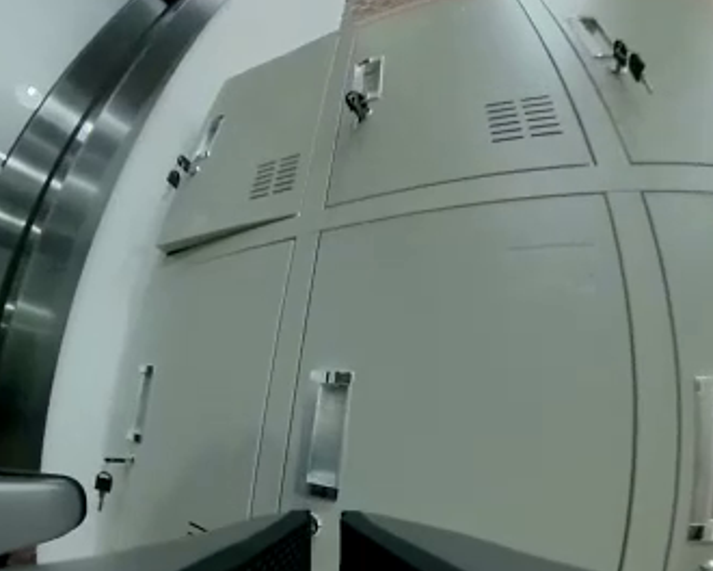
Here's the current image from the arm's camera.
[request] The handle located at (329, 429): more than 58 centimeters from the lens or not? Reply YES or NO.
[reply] NO
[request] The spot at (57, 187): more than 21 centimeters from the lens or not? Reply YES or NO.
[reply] YES
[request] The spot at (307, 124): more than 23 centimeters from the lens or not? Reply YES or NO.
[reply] YES
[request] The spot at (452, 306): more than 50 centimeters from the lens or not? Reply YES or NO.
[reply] NO
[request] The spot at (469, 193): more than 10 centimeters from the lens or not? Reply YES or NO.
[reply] YES
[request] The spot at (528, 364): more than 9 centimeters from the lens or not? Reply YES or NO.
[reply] YES
